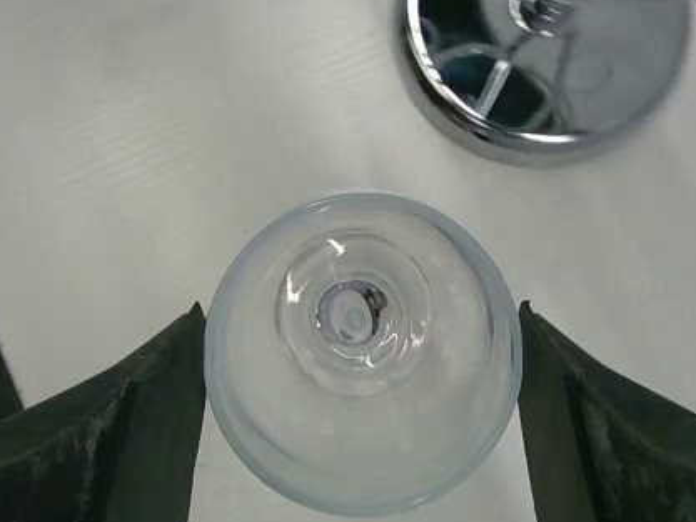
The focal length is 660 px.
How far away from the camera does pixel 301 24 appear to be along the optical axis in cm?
33.6

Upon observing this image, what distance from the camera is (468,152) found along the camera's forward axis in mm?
324

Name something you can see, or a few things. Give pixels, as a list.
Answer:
- wine glass (356,416)

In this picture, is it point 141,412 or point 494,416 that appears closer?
point 141,412

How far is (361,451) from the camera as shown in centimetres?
14.7

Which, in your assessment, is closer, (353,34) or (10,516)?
(10,516)

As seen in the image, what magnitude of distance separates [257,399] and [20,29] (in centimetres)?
29.3

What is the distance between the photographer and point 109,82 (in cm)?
34.3

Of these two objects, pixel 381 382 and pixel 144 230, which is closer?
pixel 381 382

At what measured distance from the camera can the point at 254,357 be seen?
151mm

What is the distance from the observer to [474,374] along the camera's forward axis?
150mm

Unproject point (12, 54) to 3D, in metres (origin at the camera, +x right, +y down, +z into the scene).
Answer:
(-0.175, -0.108, 0.349)

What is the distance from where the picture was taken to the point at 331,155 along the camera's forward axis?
0.33 m

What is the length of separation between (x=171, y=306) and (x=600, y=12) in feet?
0.83

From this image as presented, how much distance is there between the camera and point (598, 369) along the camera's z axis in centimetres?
10.7

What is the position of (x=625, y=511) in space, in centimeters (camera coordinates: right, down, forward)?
(3.5, 3.1, 8.0)

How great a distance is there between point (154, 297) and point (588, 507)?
27.4 cm

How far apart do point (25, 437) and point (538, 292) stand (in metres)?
0.27
